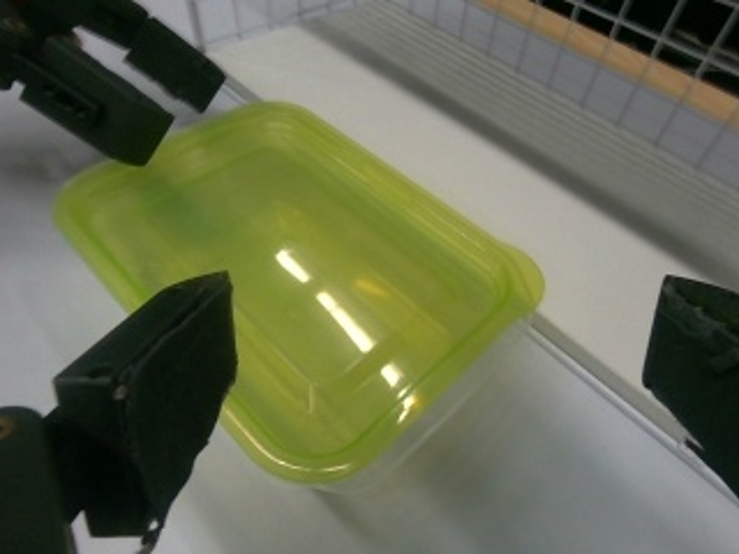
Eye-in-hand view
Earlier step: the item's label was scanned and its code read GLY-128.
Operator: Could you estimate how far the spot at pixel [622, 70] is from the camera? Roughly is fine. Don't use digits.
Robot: Thirty-seven centimetres
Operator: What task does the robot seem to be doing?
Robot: It seems to be reaching for or handling a plastic box with a lid.
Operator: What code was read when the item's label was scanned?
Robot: The code read from the label was GLY-128.
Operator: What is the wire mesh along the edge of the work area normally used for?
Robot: Fencing off or enclosing an area
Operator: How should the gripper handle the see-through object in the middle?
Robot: Hold it gently by its sides and keep it level so that it doesn't get crushed or tip over.
